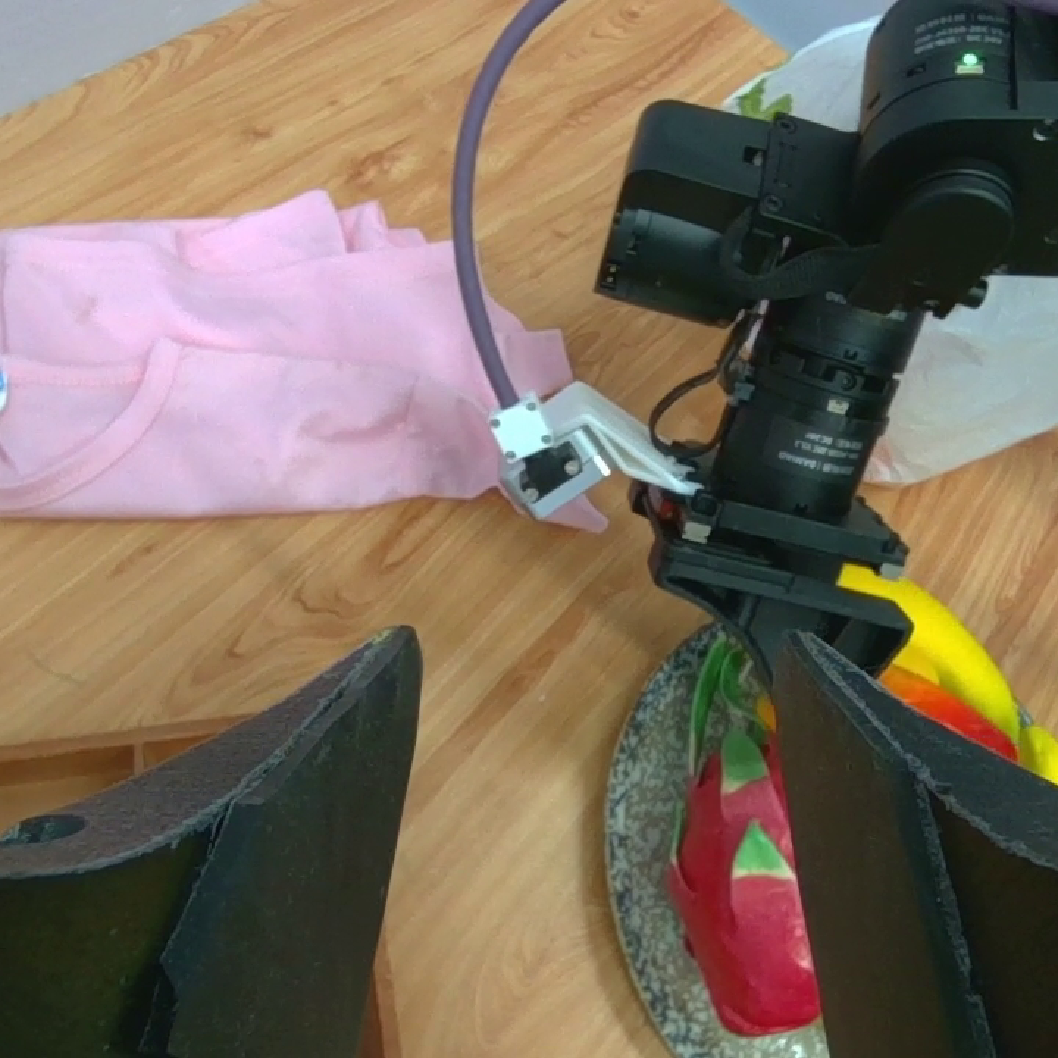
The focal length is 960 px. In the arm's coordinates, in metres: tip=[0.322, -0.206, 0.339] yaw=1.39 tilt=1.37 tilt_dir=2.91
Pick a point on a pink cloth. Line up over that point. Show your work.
Pink cloth: at (238, 365)
Spot straight below the gripper: (425, 906)
Offset right in the image ≈ -0.122 m
Offset up in the image ≈ 0.252 m
Image right, in the arm's axes = (cos(yaw), sin(yaw)) = (cos(1.39), sin(1.39)) = (0.180, 0.984)
Image up, in the arm's axes = (-sin(yaw), cos(yaw)) = (-0.984, 0.180)
Move = offset right × image right + offset up × image up = -0.122 × (0.180, 0.984) + 0.252 × (-0.984, 0.180) = (-0.270, -0.075) m
Target = tip + move = (0.322, -0.206) + (-0.270, -0.075) = (0.052, -0.281) m
Length of the move = √((-0.270)² + (-0.075)²) = 0.280 m
Lined up already (within 0.02 m)? 0.280 ≥ 0.02, so no
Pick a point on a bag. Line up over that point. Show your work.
Bag: at (1029, 357)
Spot straight below the gripper: (425, 906)
Offset right in the image ≈ 0.257 m
Offset up in the image ≈ 0.245 m
Image right, in the arm's axes = (cos(yaw), sin(yaw)) = (cos(1.39), sin(1.39)) = (0.180, 0.984)
Image up, in the arm's axes = (-sin(yaw), cos(yaw)) = (-0.984, 0.180)
Move = offset right × image right + offset up × image up = 0.257 × (0.180, 0.984) + 0.245 × (-0.984, 0.180) = (-0.195, 0.297) m
Target = tip + move = (0.322, -0.206) + (-0.195, 0.297) = (0.127, 0.091) m
Length of the move = √((-0.195)² + 0.297²) = 0.355 m
Lined up already (within 0.02 m)? 0.355 ≥ 0.02, so no
